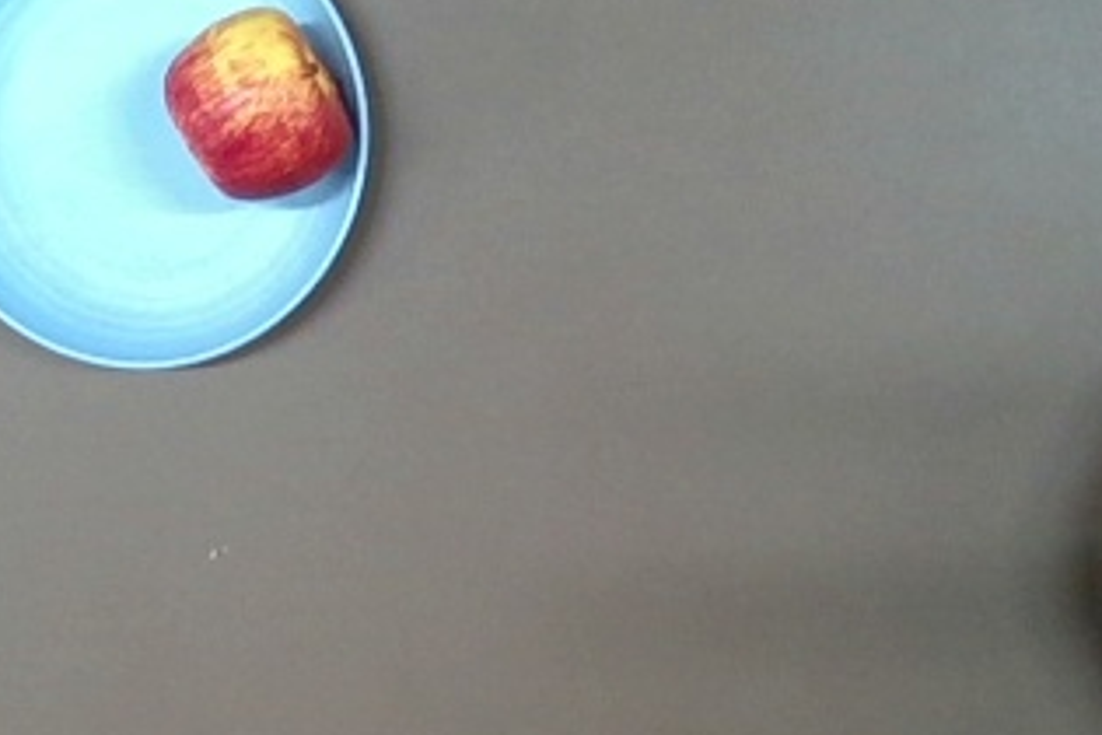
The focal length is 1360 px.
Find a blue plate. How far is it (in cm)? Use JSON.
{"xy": [75, 208], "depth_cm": 60.3}
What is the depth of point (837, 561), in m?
0.61
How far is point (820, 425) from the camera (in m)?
0.60
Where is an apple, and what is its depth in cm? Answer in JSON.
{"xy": [260, 113], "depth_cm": 52.1}
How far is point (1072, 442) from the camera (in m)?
0.59
